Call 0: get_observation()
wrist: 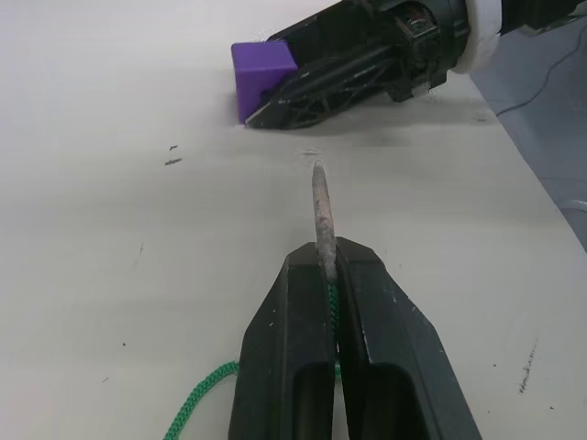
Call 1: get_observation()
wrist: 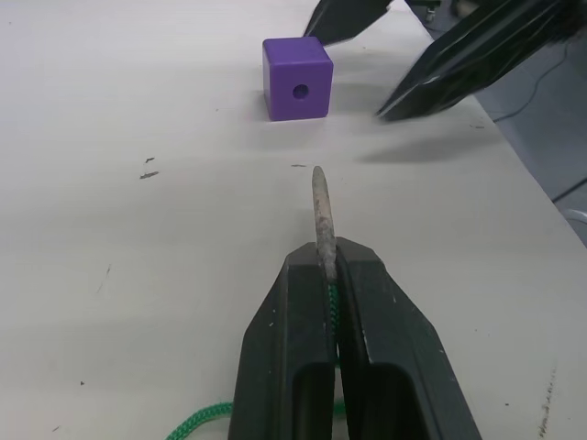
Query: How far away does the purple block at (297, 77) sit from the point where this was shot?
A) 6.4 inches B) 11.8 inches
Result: A
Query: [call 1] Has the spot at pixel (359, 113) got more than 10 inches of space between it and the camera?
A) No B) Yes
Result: A
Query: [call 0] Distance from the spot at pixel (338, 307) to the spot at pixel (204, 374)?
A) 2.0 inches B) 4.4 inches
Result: A
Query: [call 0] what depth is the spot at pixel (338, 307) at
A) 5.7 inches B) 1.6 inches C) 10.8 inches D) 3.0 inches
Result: D
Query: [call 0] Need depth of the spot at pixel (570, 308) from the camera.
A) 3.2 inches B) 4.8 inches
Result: B
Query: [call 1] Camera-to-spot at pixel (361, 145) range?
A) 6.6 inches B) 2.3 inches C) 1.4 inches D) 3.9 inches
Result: A
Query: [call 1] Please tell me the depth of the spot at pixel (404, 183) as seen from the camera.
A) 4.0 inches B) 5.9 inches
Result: B
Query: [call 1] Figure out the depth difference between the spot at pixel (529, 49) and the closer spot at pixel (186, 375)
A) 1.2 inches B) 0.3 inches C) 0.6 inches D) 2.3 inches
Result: A
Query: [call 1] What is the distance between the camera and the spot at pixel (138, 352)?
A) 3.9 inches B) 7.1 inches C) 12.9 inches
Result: A
